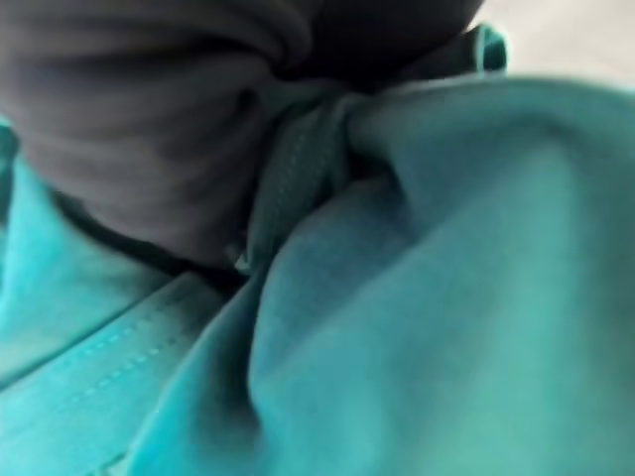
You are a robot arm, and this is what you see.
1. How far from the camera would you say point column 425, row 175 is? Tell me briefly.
7.3 centimeters or so.
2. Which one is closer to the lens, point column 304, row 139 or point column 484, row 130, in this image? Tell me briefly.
Point column 484, row 130 is nearer the lens.
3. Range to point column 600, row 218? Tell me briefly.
Maybe 6.5 centimeters.
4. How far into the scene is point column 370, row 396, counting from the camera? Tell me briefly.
I'd say 6.1 centimeters.
